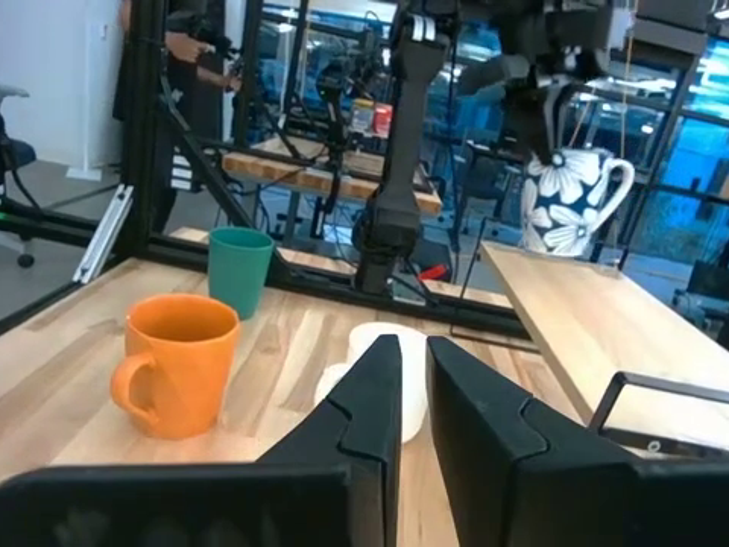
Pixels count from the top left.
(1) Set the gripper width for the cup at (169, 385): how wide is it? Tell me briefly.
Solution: The width across the cup at (169, 385) works out to 3.1 in.
